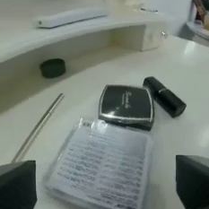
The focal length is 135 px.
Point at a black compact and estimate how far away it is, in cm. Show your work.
Pixel: (126, 106)
Opposite edges: (98, 103), (154, 110)
Span in the image = √((154 - 98)² + (110 - 103)²) = 56 px
Real span ≈ 6.6 cm
Depth = focal length · real span / span in the image = 135 · 6.6 / 56 = 15.9 cm
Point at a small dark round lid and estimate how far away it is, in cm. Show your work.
Pixel: (53, 68)
Opposite edges: (39, 68), (65, 68)
Span in the image = 65 - 39 = 26 px
Real span ≈ 4.9 cm
Depth = focal length · real span / span in the image = 135 · 4.9 / 26 = 25.4 cm
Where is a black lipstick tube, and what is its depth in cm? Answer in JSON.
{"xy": [165, 97], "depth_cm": 17.2}
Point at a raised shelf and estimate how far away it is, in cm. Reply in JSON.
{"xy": [83, 39], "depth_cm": 32.2}
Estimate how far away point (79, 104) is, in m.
0.189
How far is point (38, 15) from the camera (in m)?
0.216
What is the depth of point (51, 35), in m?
0.156
